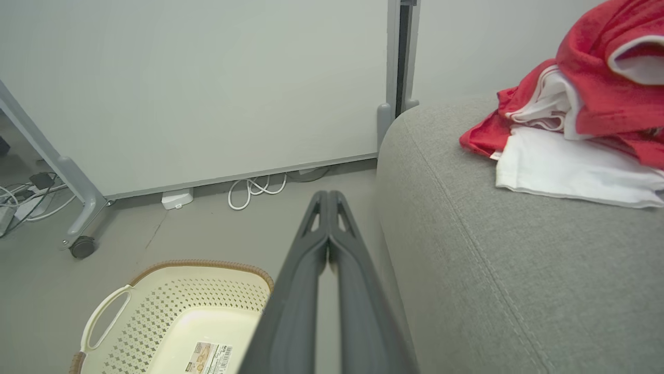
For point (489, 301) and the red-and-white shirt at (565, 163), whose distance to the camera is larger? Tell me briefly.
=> The red-and-white shirt at (565, 163).
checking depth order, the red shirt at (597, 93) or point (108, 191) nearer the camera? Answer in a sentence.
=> The red shirt at (597, 93) sits closer.
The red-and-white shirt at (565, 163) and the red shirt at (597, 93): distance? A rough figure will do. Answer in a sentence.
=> My estimate is 0.07 m.
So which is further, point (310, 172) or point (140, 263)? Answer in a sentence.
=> It's point (310, 172).
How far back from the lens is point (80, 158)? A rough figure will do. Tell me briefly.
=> Estimated at 0.72 m.
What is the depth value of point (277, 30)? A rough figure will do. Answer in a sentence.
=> The camera is 0.57 m from point (277, 30).
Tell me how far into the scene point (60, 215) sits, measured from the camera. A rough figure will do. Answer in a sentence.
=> It's 0.89 m away.
